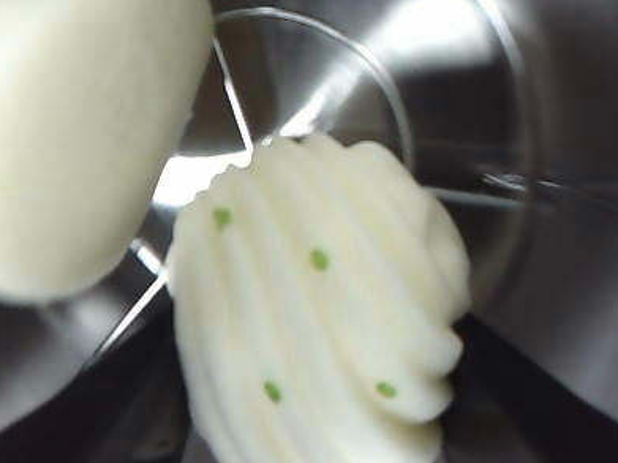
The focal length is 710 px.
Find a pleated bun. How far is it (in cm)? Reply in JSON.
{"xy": [313, 346], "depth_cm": 9.3}
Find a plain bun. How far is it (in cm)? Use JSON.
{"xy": [21, 94], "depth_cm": 9.5}
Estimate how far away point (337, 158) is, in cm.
10.5
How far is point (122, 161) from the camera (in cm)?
10.9
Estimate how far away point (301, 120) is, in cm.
15.4
